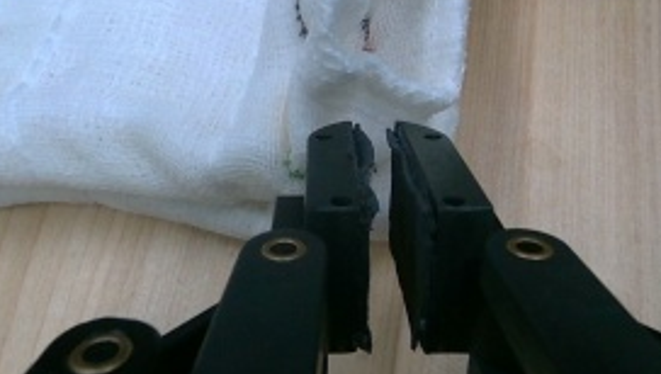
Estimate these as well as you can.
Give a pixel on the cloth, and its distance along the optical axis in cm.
column 125, row 61, 12.1 cm
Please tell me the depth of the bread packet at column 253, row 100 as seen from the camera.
not in this picture
